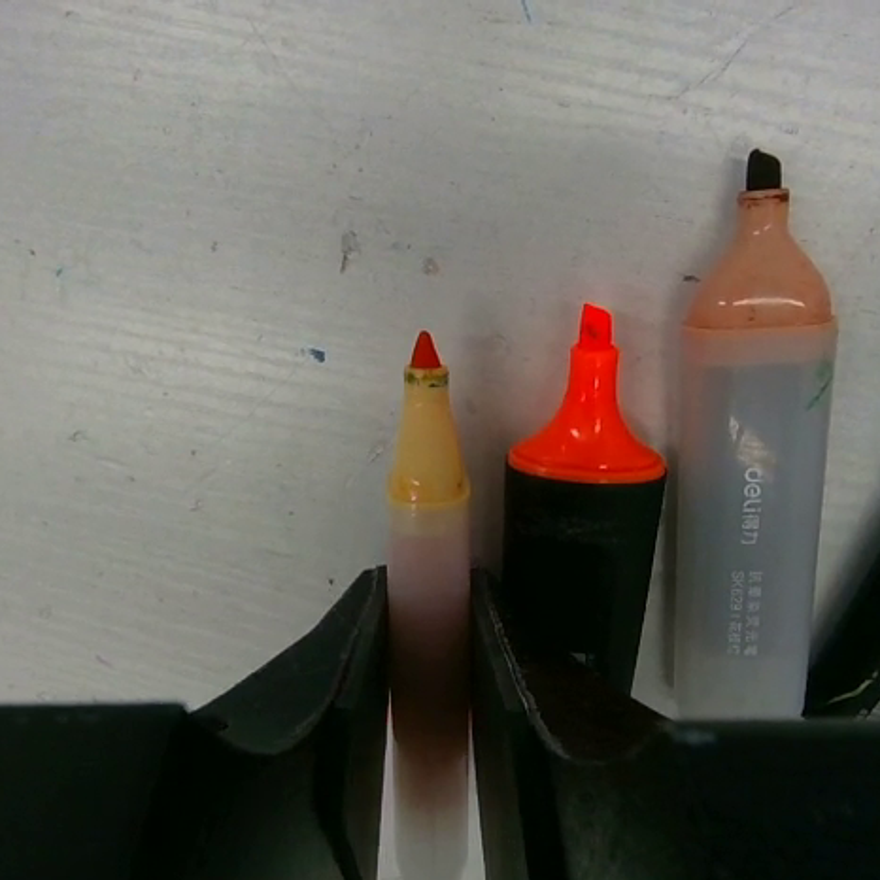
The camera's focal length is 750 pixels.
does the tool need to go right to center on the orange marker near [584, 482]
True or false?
true
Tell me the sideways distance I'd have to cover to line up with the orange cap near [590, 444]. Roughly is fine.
3 centimetres to the right
